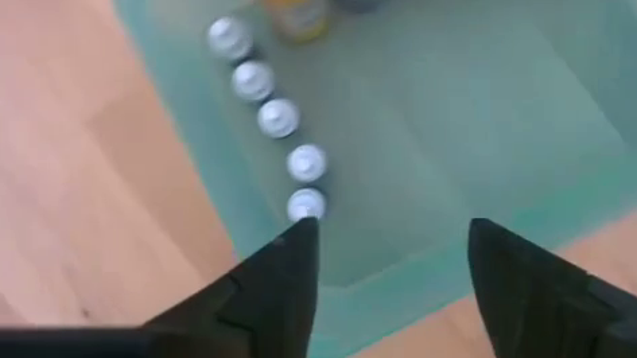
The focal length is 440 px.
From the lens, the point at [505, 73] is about 232 mm away.
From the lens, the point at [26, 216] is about 255 mm away.
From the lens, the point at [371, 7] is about 236 mm away.
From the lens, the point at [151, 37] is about 246 mm away.
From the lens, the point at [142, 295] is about 252 mm away.
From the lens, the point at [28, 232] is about 255 mm away.
